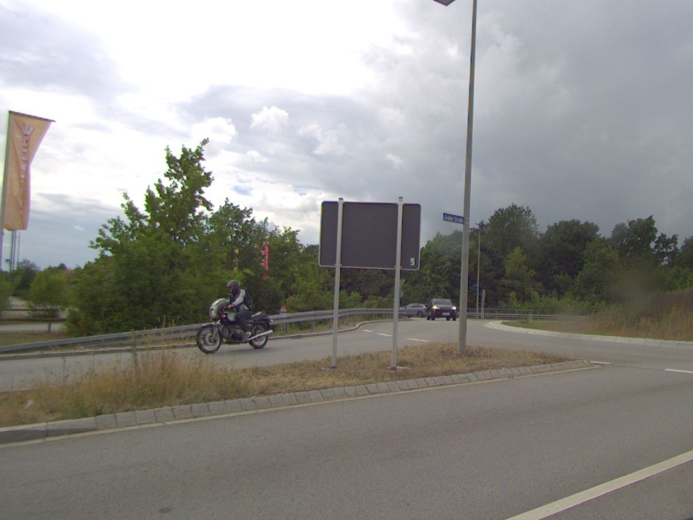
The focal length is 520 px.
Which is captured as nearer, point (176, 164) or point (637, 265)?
point (176, 164)

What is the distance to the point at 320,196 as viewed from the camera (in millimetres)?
9178

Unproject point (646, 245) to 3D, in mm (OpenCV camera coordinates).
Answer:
(42284, -2049, 70545)

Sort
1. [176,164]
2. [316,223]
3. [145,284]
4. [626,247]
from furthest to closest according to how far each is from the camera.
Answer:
[626,247] → [176,164] → [145,284] → [316,223]

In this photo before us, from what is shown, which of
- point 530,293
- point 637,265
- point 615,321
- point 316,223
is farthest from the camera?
point 637,265

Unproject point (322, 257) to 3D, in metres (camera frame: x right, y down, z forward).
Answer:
(-0.40, -0.04, 9.08)

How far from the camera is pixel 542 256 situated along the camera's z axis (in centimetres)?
7232

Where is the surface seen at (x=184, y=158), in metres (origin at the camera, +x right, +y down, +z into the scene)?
(-8.72, -5.28, 29.62)

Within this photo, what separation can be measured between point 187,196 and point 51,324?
31.3ft

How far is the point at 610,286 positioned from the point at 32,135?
52.1m

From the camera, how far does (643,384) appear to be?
7546mm

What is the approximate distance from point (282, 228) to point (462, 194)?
55892 mm

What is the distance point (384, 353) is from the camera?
408 inches

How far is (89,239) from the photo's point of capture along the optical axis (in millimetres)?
27926

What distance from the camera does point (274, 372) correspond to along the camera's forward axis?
323 inches

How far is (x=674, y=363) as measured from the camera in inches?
389

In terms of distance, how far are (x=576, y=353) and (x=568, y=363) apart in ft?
3.77

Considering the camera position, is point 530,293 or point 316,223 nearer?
point 316,223

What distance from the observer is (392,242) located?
889cm

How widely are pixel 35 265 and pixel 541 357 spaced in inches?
1417

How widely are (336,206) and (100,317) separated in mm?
18377

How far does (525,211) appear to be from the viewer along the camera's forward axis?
74.6 m

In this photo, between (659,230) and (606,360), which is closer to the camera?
(606,360)
